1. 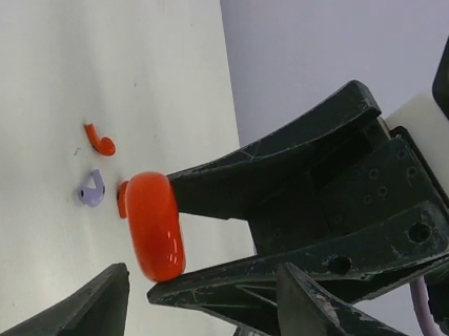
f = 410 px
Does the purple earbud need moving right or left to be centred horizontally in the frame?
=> right
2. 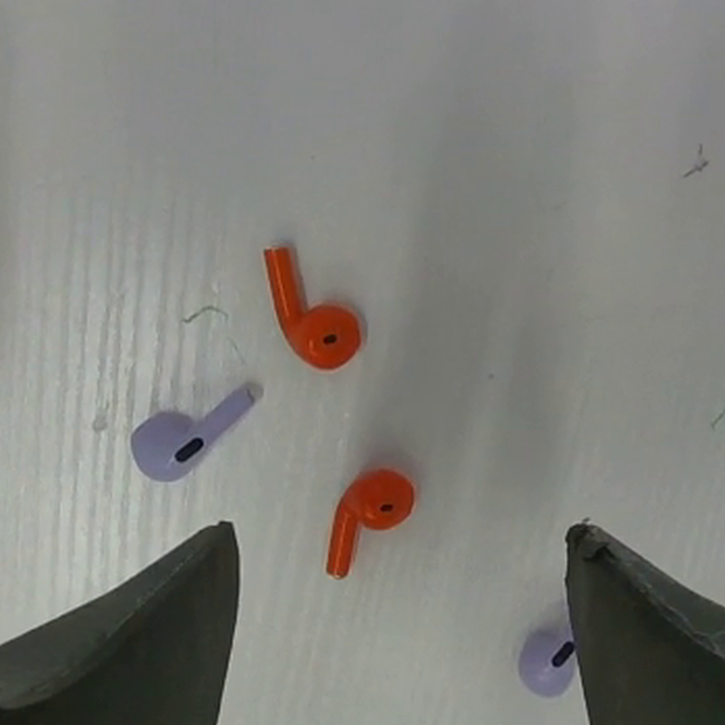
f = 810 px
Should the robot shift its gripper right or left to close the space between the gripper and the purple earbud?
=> right
